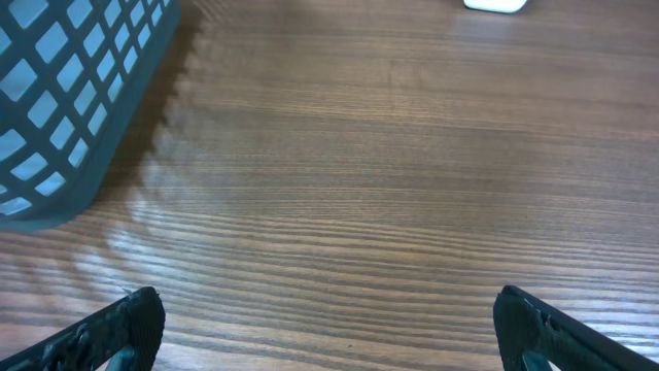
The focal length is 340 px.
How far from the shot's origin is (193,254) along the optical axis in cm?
26.0

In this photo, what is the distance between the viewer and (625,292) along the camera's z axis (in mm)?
268

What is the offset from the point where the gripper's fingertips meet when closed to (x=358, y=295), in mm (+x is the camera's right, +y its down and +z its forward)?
(22, 49, 157)

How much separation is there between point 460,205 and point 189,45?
1.149 ft

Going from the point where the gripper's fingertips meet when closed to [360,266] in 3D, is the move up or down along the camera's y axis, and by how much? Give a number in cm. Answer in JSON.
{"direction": "down", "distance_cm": 3.0}

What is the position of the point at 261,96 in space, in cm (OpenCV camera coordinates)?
(-7.4, -9.6, 35.6)

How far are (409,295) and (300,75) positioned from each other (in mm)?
259

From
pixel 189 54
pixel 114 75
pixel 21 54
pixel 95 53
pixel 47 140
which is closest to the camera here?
pixel 21 54

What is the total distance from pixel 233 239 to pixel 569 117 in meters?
0.38

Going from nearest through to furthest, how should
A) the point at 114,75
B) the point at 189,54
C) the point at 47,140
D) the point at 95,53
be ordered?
the point at 47,140 < the point at 95,53 < the point at 114,75 < the point at 189,54

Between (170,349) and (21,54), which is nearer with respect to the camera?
(21,54)

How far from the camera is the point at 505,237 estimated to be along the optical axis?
28.7 centimetres

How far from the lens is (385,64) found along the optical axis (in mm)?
399

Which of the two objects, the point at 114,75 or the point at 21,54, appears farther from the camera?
the point at 114,75

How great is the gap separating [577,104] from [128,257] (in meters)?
0.49

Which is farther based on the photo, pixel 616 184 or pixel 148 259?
pixel 616 184

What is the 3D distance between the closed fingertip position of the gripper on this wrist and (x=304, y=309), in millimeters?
161

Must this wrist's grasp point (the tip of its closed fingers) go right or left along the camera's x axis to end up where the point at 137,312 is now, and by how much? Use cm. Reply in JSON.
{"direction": "left", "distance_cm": 4.8}

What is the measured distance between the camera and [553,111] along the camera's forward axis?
0.38 m

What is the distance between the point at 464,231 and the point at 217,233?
208 millimetres

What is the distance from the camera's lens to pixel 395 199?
299 mm

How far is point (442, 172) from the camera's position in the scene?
0.32 metres

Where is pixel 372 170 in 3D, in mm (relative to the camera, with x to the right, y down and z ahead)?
(39, -15, 315)

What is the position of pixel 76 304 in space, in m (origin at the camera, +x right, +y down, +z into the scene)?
(-0.181, 0.084, 0.235)

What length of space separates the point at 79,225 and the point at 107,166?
0.05 m

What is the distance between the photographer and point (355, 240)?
10.86 inches

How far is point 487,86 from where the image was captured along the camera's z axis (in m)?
0.39
